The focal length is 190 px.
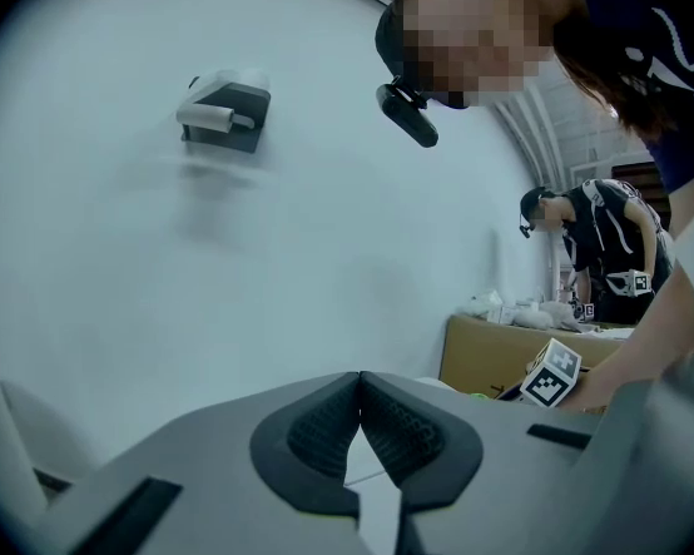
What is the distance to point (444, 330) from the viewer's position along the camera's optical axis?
2.248 feet

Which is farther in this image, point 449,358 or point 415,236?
point 449,358

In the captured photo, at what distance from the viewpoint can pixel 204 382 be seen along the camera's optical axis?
13.37 inches

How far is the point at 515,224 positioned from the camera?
3.432 ft

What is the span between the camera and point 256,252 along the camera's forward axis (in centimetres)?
39.0

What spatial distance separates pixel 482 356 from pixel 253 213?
0.813 m

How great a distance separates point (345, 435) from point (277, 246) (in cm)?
39.0

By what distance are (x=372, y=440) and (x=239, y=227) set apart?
0.425 metres

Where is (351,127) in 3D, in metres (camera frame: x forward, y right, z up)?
(0.469, 0.007, 0.439)

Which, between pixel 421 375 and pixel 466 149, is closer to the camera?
pixel 421 375

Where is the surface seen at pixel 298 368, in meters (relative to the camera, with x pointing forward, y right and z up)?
(0.438, -0.122, -0.226)

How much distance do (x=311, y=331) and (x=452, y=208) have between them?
2.293 feet

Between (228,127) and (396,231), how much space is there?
492 millimetres

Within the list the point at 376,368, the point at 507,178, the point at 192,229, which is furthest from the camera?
the point at 507,178

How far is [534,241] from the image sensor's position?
132.7cm

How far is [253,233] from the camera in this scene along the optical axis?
0.386m

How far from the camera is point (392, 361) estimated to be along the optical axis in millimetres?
571

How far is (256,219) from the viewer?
38.6 cm

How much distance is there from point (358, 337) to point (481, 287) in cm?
71.0

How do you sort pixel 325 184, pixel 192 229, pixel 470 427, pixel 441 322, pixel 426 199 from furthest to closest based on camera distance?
pixel 441 322 → pixel 426 199 → pixel 325 184 → pixel 192 229 → pixel 470 427

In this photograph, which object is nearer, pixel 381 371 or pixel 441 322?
pixel 381 371

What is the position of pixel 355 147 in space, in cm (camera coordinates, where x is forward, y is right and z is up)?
(47.8, 1.9, 37.1)

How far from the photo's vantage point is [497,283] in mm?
902
